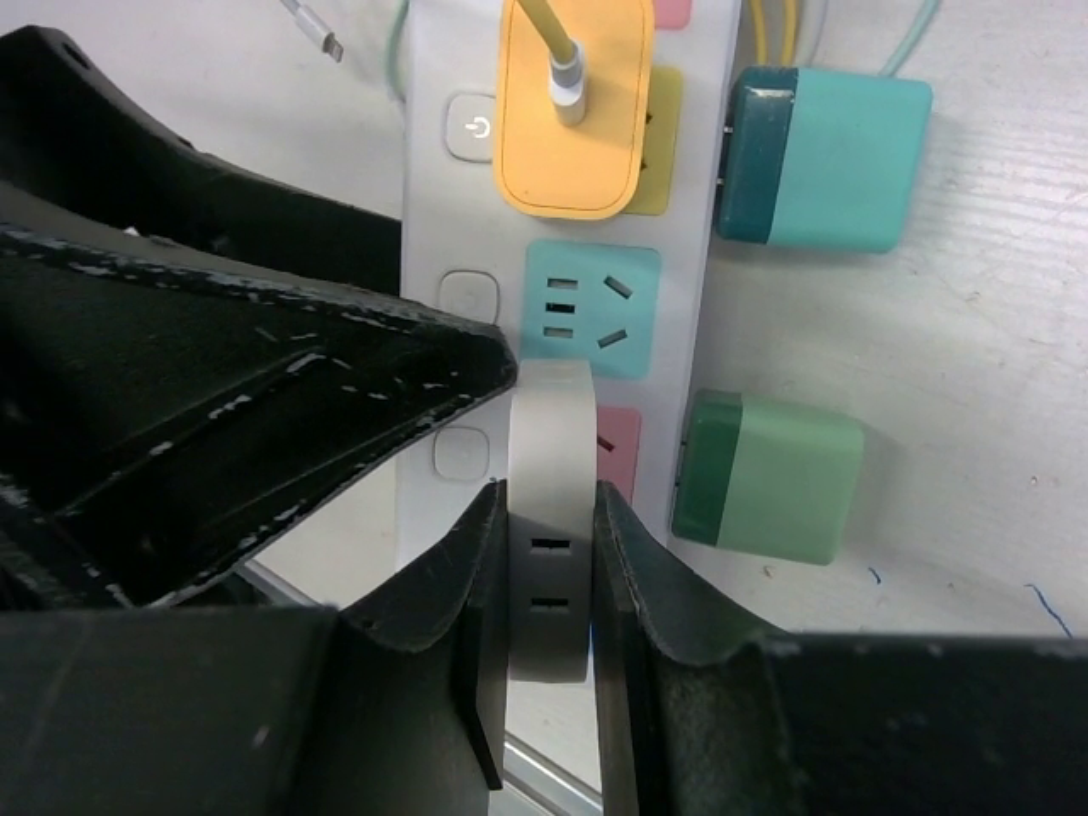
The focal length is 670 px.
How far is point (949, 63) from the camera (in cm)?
17.1
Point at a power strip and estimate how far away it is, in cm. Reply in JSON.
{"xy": [427, 221], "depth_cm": 16.9}
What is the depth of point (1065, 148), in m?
0.162
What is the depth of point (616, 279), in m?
0.169
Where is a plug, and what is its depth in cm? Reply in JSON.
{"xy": [553, 493], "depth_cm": 12.1}
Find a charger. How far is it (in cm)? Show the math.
Position in the image: (587, 162)
Edge pixels: (498, 103), (647, 112)
Span in pixels = √((647 − 498)² + (112 − 103)²) = 149 px
True span ≈ 3.3 cm
Depth = focal length × true span / span in pixels = 670 × 3.3 / 149 = 14.8 cm
